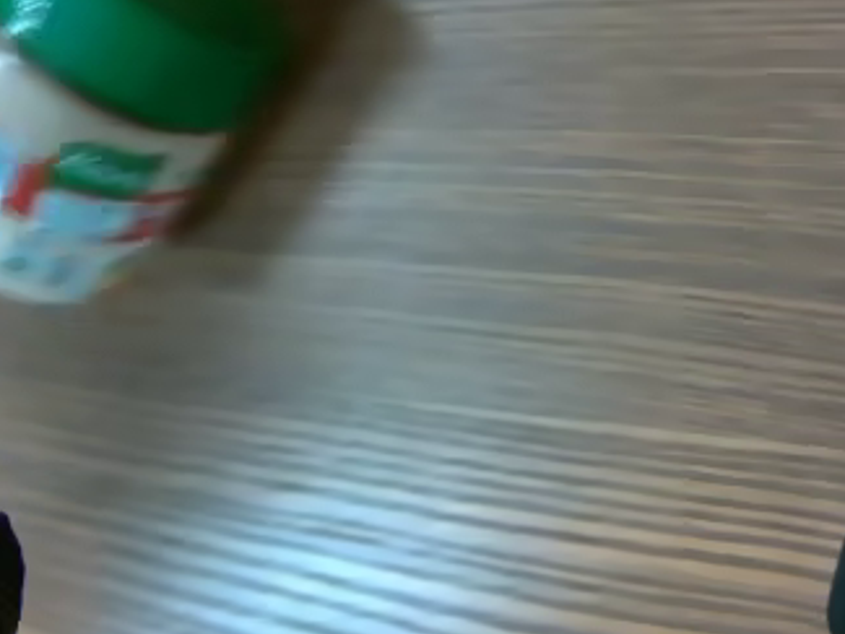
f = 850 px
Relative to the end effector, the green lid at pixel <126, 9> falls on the left.
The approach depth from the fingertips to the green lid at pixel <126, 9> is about 10.0 centimeters.
